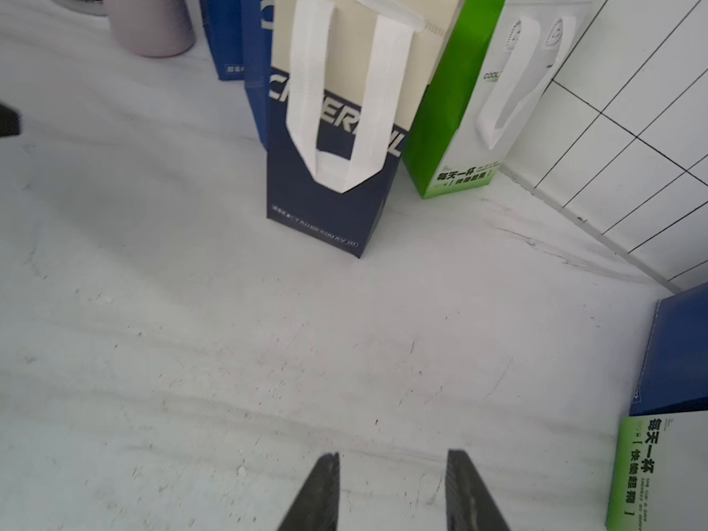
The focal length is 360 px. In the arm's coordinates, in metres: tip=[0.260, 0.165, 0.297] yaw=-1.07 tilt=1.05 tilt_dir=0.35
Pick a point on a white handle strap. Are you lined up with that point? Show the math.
White handle strap: pixel (521, 56)
Spot straight below the gripper: (314, 499)
Error right in the picture ≈ 0.135 m
Error up in the picture ≈ 0.336 m
Picture right, in the arm's axes = (cos(yaw), sin(yaw)) = (cos(-1.07), sin(-1.07)) = (0.480, -0.877)
Picture up, in the arm's axes = (-sin(yaw), cos(yaw)) = (0.877, 0.480)
Move = error right × picture right + error up × picture up = 0.135 × (0.480, -0.877) + 0.336 × (0.877, 0.480) = (0.359, 0.043) m
Goal = tip + move = (0.260, 0.165) + (0.359, 0.043) = (0.619, 0.208) m
Length of the move = √(0.359² + 0.043²) = 0.362 m
Lined up (within 0.02 m)? 0.362 ≥ 0.02, so no
